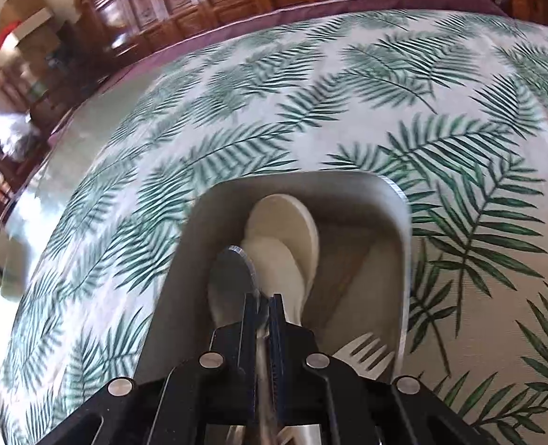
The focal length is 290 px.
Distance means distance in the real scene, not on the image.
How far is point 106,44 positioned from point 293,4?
3.713 feet

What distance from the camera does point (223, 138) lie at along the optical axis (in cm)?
30.0

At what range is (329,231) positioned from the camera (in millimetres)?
187

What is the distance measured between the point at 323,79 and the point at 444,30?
0.726 feet

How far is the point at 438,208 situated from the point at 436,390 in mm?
115

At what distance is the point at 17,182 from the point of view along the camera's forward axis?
1.090 metres

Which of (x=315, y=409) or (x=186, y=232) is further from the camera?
(x=186, y=232)

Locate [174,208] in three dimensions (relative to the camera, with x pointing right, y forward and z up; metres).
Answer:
(-0.094, 0.265, 0.014)

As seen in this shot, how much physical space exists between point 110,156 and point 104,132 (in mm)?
136

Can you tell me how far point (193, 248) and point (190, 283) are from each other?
0.021 m

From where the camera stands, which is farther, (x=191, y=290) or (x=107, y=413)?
(x=191, y=290)

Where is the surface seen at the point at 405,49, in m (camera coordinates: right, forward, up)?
(0.167, 0.292, 0.218)

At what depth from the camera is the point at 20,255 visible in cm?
37.6

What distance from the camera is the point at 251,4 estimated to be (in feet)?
3.122

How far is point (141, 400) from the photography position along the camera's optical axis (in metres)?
0.062

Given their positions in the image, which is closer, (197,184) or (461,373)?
(461,373)

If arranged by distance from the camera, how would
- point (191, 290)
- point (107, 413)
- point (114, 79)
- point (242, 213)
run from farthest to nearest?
point (114, 79) > point (242, 213) > point (191, 290) > point (107, 413)

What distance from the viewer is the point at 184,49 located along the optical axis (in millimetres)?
1007

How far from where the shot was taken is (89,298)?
0.242 metres

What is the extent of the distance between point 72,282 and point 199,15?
1.277 m

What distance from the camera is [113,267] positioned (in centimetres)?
25.2

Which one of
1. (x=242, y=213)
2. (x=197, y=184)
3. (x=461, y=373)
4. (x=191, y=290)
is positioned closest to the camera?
(x=461, y=373)

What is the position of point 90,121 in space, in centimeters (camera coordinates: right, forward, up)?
(-44.9, 58.4, 25.6)
